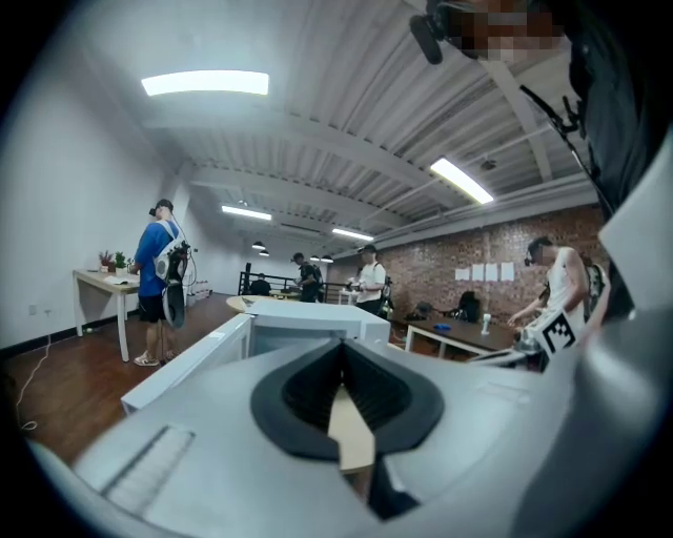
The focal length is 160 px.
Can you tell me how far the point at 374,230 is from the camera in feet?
17.163

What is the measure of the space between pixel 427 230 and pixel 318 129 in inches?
128.74

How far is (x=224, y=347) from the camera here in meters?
0.207

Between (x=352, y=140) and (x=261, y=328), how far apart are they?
2224 millimetres

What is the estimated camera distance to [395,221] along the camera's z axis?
12.605 feet

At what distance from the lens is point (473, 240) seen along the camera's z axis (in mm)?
2466

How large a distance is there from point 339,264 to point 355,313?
4808 mm

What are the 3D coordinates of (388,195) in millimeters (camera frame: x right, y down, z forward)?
(1095, -1418, 3127)

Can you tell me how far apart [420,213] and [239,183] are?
13.570ft

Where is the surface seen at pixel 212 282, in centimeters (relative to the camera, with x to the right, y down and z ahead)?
(-417.8, 65.9, 453.8)

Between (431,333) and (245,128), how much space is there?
2896mm

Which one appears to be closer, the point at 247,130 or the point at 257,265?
the point at 247,130

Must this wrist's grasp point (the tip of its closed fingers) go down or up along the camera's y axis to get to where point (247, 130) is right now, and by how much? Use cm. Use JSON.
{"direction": "up", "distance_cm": 160.2}

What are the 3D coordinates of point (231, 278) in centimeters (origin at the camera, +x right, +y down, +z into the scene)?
(-357.3, 55.7, 481.5)

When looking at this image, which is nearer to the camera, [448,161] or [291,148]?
[448,161]

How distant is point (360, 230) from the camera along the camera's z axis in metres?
5.332

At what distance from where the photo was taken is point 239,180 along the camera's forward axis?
2615 millimetres

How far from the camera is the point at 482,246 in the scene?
90.32 inches

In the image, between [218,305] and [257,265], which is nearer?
[218,305]

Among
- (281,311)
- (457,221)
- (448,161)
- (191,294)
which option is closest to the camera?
(281,311)

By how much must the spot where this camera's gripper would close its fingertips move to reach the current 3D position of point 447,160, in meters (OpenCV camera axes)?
(1.079, -1.063, 1.099)

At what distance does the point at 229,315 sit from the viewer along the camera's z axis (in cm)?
312.5

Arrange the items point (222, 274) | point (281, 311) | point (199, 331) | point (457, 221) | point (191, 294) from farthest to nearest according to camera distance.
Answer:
point (222, 274), point (191, 294), point (457, 221), point (199, 331), point (281, 311)

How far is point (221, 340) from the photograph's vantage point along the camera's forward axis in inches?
7.90

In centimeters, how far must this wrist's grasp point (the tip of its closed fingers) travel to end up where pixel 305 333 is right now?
38.5

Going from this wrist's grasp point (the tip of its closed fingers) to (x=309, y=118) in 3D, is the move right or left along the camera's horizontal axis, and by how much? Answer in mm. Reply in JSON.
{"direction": "left", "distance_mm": 336}

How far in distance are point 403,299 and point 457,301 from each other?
4.980 feet
